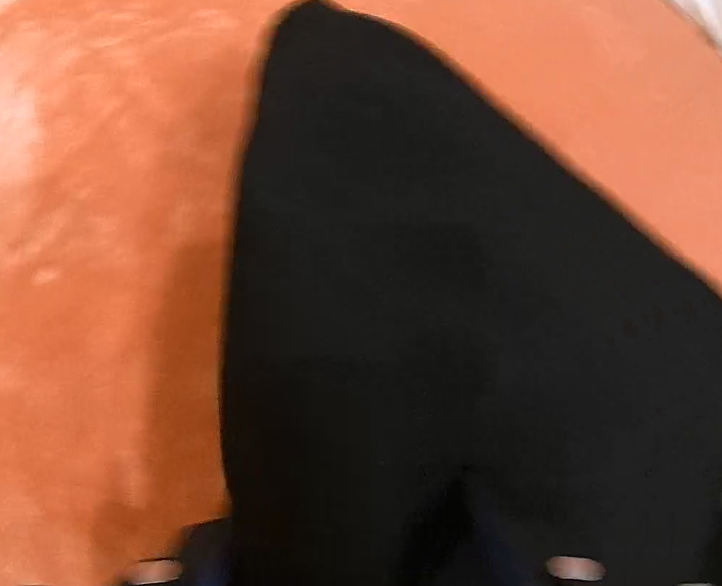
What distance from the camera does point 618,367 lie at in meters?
0.155

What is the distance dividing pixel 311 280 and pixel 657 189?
0.902 ft

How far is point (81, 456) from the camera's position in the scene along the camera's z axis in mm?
97

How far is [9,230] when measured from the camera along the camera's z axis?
108 mm

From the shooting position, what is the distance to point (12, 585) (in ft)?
0.243

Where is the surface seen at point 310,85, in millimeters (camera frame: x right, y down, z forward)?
(-17, -74, 145)

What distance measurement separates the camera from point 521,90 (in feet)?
0.751

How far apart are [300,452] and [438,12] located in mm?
256

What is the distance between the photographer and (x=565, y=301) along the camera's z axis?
0.153m

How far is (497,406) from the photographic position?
0.129 metres

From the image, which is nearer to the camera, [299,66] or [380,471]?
[380,471]

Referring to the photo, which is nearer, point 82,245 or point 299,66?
point 82,245

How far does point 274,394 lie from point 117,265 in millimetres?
63

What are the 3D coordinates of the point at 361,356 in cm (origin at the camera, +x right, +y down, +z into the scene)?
(0.0, 1.6, 11.0)

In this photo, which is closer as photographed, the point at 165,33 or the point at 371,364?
the point at 371,364

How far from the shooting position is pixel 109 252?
0.119 metres

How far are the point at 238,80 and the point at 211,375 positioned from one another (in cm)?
11.5

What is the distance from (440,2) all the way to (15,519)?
0.323 meters

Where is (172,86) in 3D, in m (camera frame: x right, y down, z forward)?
(-0.070, -0.082, 0.148)

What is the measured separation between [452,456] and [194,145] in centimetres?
13.0

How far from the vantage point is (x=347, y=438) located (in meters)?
0.102

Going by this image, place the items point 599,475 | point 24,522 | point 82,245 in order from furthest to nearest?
point 599,475 → point 82,245 → point 24,522

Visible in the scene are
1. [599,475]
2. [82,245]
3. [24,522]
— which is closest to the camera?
[24,522]
